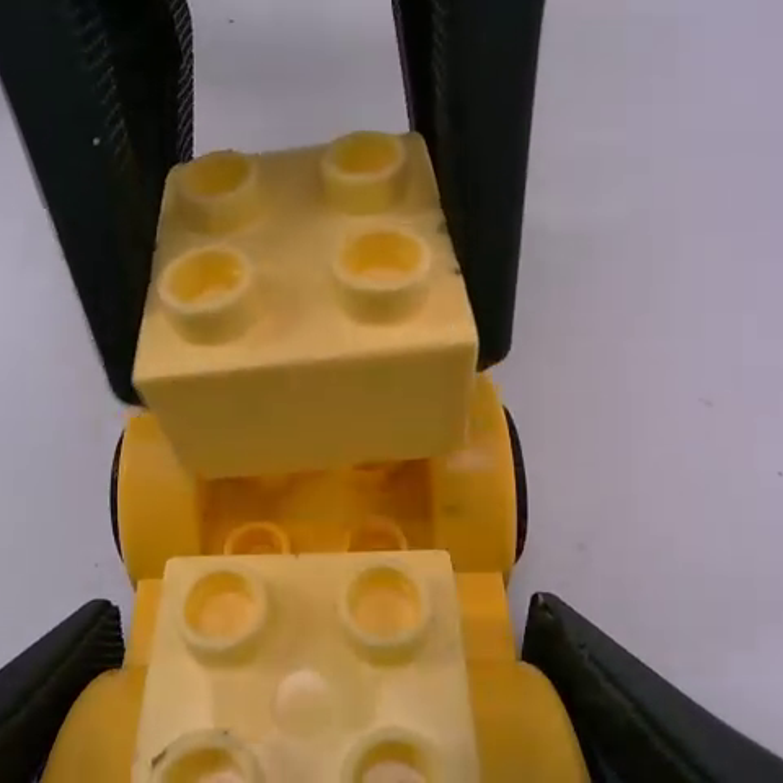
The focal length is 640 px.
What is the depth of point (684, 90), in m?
0.211
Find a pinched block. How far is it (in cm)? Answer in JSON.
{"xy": [307, 667], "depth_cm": 6.1}
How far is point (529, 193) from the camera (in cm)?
18.0
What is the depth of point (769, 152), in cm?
18.5
